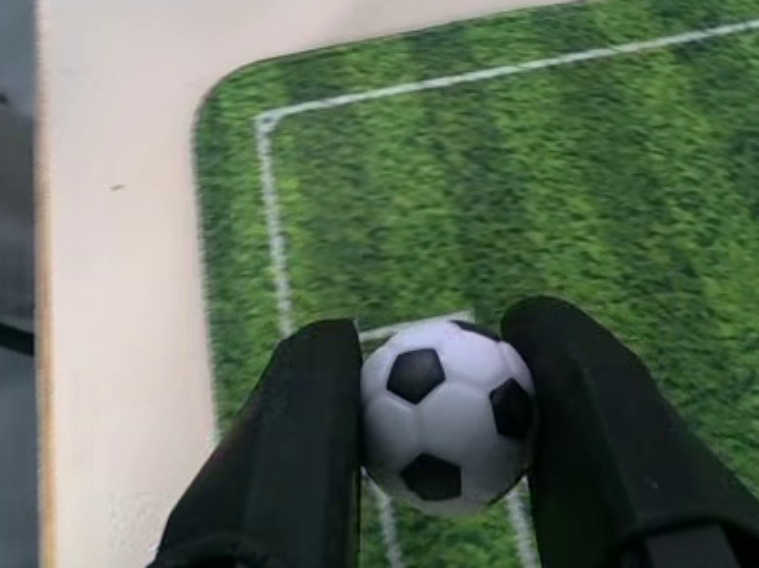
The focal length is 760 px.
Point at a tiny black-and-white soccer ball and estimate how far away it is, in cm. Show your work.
Pixel: (445, 410)
Endpoints: (448, 317), (448, 515)
Span in the image = 515 − 317 = 198 px
Actual span ≈ 2.2 cm
Distance = focal length × actual span / span in the image = 760 × 2.2 / 198 = 8.4 cm
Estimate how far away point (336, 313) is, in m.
0.130
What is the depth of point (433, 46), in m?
0.155
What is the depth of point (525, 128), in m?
0.144
